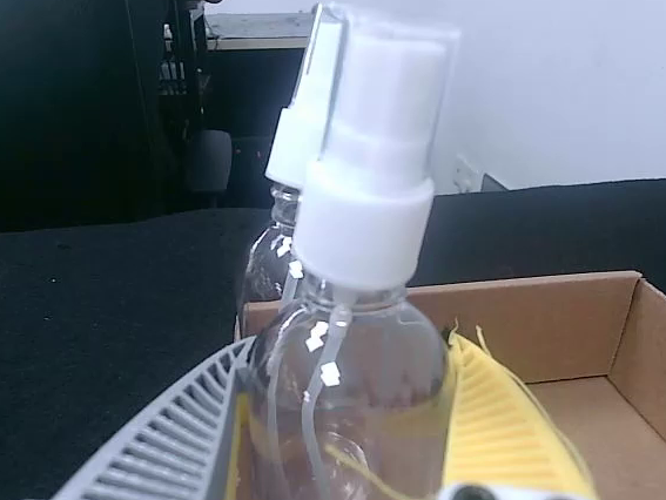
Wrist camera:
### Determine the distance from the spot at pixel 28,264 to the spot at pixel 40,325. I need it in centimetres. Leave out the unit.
7.0

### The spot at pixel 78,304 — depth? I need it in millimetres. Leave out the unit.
301

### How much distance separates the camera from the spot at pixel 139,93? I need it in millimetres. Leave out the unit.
500

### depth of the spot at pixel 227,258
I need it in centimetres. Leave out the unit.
34.7

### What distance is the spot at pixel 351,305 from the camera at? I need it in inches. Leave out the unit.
4.1

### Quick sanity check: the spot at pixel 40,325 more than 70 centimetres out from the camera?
No

